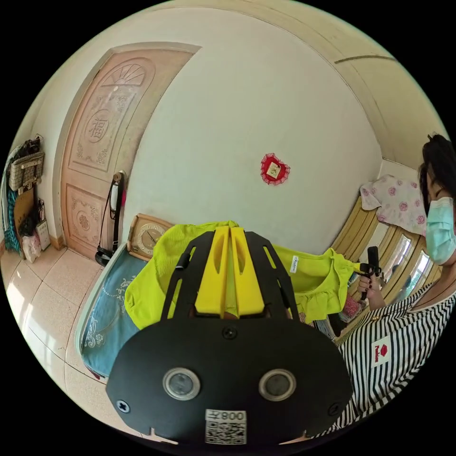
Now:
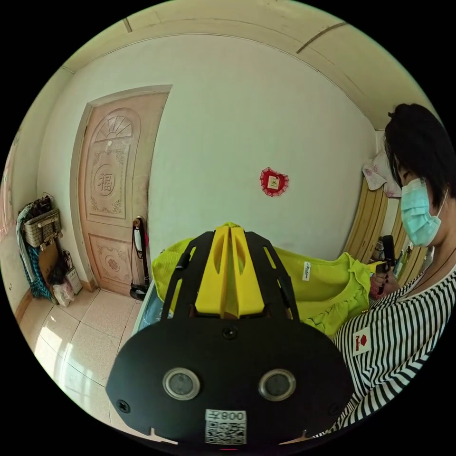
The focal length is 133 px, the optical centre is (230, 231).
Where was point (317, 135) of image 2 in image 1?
[329, 139]
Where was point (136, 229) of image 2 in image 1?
[115, 185]
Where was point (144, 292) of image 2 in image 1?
[109, 257]
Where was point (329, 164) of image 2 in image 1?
[332, 171]
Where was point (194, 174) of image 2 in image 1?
[194, 138]
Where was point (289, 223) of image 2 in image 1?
[279, 216]
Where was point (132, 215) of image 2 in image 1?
[115, 169]
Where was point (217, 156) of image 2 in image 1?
[223, 126]
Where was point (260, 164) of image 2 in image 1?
[265, 147]
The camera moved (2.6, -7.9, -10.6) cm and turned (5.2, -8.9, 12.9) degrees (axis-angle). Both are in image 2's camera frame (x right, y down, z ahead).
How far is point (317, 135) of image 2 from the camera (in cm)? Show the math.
Same point in image 1: (329, 139)
Lens distortion: too large to triangulate
Estimated depth ≈ 101.1 cm
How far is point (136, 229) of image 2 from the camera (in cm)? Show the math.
Same point in image 1: (115, 185)
Lens distortion: too large to triangulate
Estimated depth ≈ 112.8 cm
